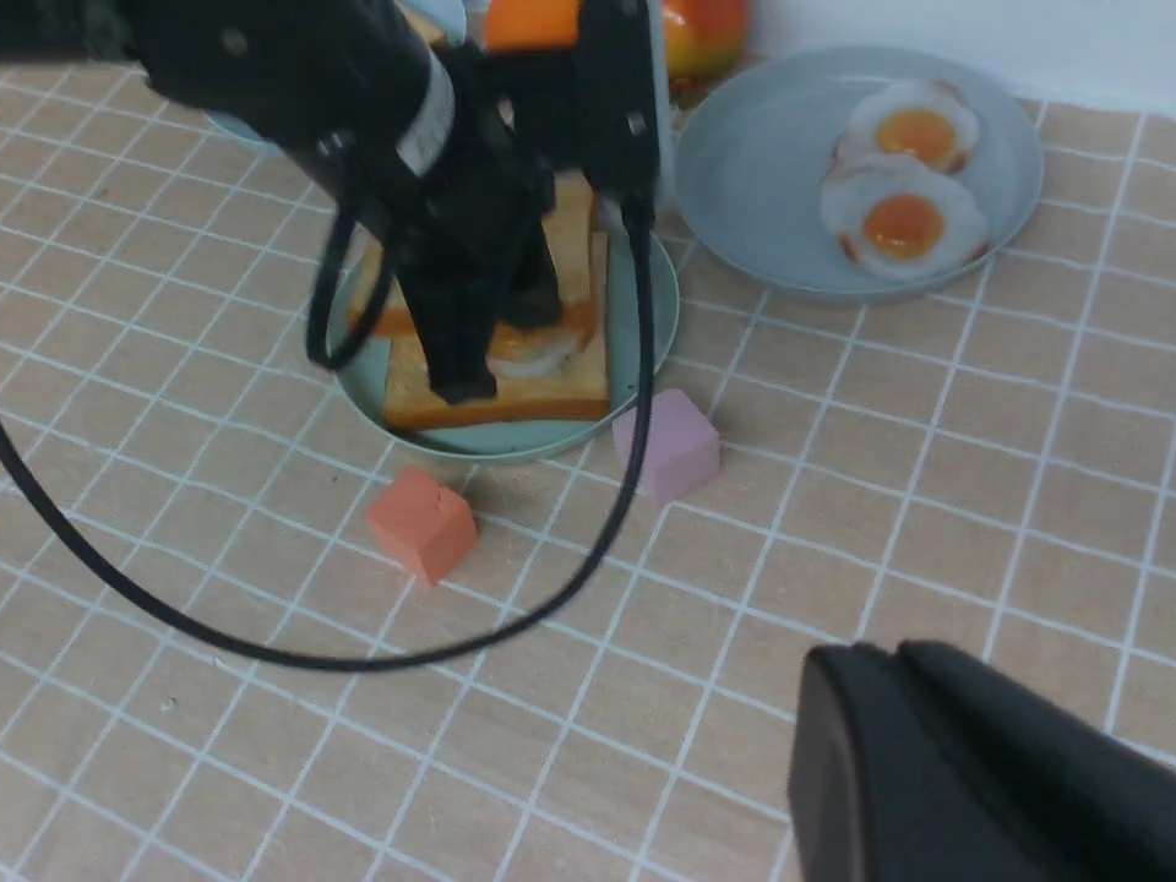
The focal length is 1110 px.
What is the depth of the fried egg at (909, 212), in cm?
55.1
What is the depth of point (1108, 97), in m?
0.604
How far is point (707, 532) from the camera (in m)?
0.516
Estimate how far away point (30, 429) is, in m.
0.634
